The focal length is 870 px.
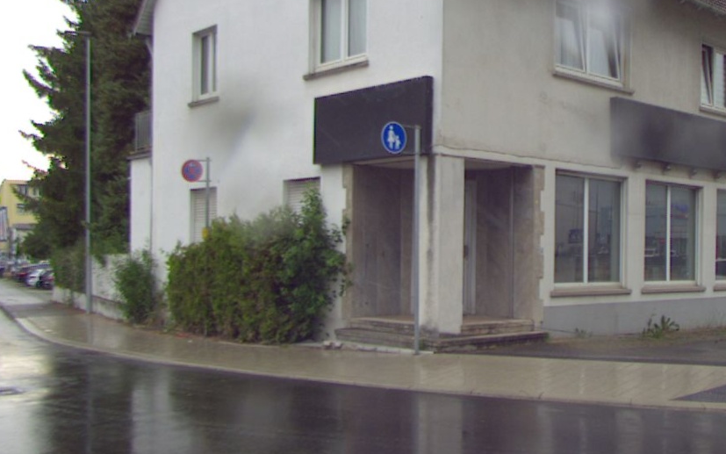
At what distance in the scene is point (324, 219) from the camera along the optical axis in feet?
49.2

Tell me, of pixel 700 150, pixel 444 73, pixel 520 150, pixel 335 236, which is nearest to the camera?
pixel 444 73

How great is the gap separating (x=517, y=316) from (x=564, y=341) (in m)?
0.89

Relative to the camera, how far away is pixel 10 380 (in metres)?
11.4

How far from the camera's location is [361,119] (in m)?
14.1

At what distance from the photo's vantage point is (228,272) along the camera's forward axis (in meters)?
15.5

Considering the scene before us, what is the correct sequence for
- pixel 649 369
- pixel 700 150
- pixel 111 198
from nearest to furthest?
pixel 649 369
pixel 700 150
pixel 111 198

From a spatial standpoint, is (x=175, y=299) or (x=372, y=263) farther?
(x=175, y=299)

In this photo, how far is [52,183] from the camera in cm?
3197

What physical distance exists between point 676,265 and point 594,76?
6.77 m

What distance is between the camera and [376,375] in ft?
35.3

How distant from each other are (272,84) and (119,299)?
6.72m

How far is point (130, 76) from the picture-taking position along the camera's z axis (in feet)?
84.6

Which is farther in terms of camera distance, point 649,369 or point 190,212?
point 190,212

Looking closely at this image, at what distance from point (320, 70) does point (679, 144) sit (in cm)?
706

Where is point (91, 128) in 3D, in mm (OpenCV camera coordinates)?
(-9489, -3307, 32060)

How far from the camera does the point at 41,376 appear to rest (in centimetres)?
1179

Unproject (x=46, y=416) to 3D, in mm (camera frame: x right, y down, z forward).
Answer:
(-3041, 1771, 8747)

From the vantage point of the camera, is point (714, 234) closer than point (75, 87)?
Yes

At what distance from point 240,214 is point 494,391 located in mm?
8708

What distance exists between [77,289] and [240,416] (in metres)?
17.3

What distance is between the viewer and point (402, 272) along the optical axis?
15.0m

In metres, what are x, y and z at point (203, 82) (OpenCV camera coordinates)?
(-3.34, -2.94, 19.02)
